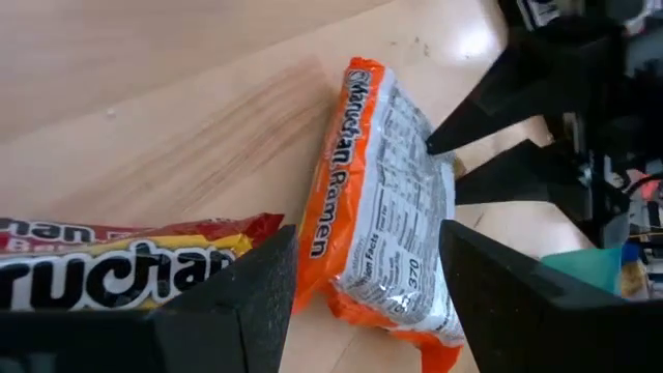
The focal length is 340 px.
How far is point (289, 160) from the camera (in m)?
0.158
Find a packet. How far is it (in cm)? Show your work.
Location: (380, 198)
Edge pixels: (379, 63), (379, 325)
Size in the image = 325 - 63 = 262 px
Real size ≈ 12.7 cm
Distance = focal length · real size / size in the image = 340 · 12.7 / 262 = 16.5 cm
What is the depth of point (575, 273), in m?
0.310
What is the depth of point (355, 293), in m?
0.135
